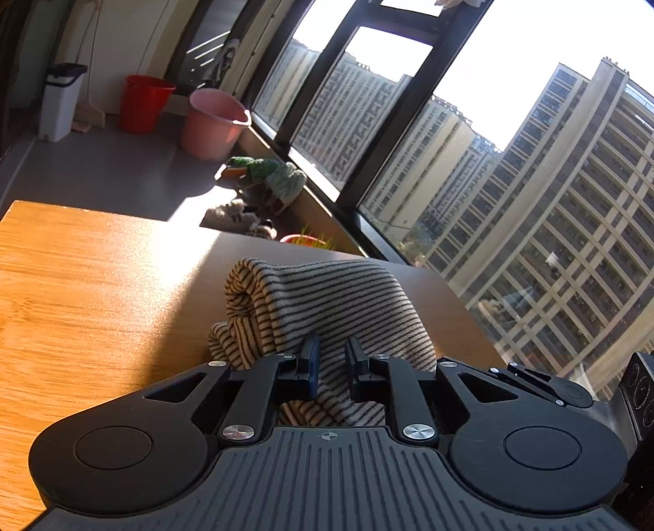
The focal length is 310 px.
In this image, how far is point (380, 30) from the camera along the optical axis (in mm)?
1215

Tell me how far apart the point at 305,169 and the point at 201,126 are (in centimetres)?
67.4

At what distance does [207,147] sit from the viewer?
159.9 cm

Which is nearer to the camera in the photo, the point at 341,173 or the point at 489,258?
the point at 489,258

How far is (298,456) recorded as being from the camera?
0.177 feet

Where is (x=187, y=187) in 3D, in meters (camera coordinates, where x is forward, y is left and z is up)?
(1.352, 0.680, 0.403)

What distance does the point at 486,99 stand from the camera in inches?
36.50

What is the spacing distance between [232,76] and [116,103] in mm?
863

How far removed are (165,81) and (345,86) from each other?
126.0 centimetres

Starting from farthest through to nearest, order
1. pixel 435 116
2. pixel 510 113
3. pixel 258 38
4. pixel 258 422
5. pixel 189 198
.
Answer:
pixel 258 38 > pixel 189 198 > pixel 435 116 > pixel 510 113 > pixel 258 422

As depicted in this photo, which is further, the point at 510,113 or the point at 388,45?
the point at 388,45

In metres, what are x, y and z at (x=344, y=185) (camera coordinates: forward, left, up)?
(1.344, -0.079, 0.382)

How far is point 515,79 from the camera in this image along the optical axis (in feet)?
2.71

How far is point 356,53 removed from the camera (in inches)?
53.66

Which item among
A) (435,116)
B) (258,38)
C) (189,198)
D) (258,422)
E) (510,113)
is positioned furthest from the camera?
(258,38)

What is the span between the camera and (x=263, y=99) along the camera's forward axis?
1998mm

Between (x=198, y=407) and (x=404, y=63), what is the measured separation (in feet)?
5.02

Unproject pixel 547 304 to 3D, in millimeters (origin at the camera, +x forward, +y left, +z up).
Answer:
(837, -744, -116)

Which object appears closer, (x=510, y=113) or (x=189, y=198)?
(x=510, y=113)

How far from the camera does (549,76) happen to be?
2.367 ft

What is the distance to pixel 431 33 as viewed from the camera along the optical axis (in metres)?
0.98

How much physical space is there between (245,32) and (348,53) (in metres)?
0.87

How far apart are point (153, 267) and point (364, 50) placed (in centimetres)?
165.2
